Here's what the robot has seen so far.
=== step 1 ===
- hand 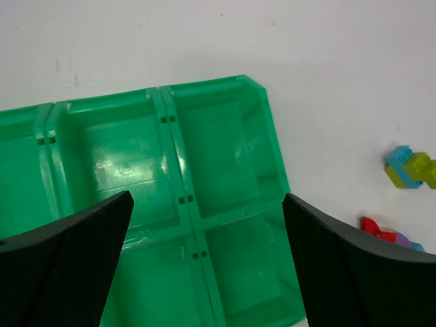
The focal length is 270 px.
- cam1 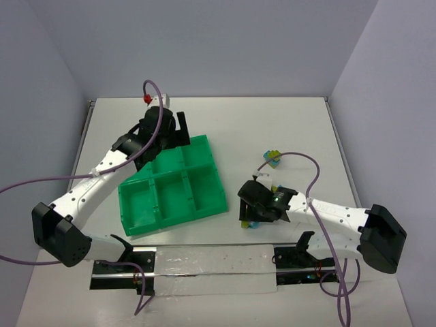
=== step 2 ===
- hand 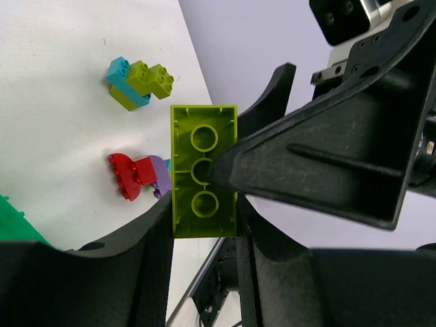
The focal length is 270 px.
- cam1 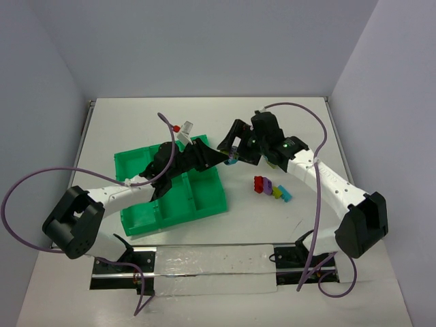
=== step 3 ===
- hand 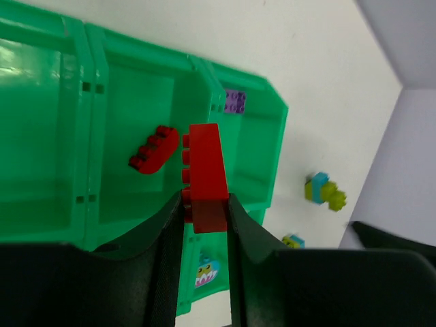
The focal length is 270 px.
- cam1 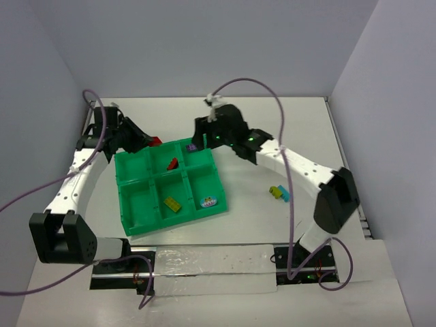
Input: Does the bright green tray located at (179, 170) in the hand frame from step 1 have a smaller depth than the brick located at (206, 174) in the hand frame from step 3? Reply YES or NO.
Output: NO.
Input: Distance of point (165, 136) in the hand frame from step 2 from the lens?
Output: 46.5 cm.
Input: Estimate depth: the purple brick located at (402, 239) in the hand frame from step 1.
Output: 37.5 cm.
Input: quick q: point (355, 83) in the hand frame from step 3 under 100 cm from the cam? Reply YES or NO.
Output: YES.
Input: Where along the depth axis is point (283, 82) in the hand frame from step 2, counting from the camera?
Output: 21.1 cm.
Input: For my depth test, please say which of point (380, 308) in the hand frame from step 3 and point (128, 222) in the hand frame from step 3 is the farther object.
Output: Point (128, 222) in the hand frame from step 3.
